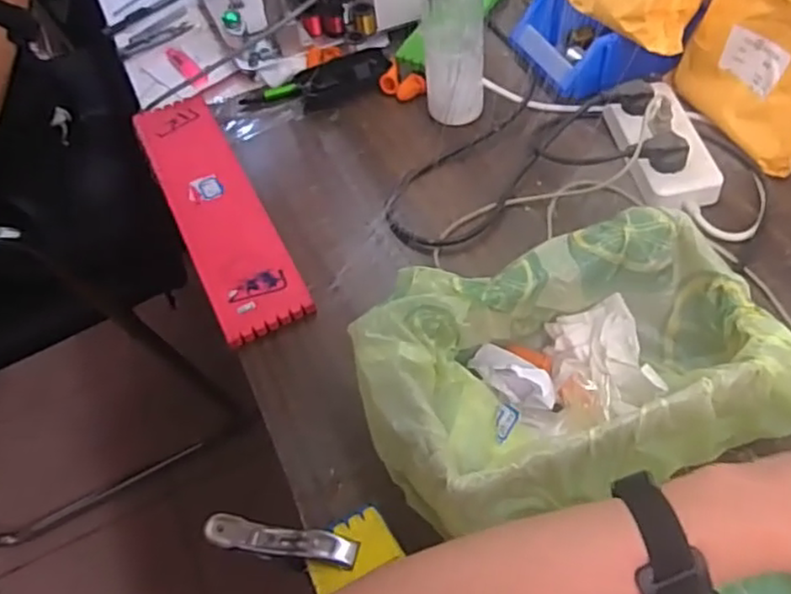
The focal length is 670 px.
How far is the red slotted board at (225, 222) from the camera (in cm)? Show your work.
Opposite edges: (170, 104), (274, 330)
Actual size ≈ 25.3 cm
Apparent size = √((274 - 170)² + (330 - 104)²) = 249 px
Depth = focal length × actual size / apparent size = 670 × 25.3 / 249 = 68.1 cm
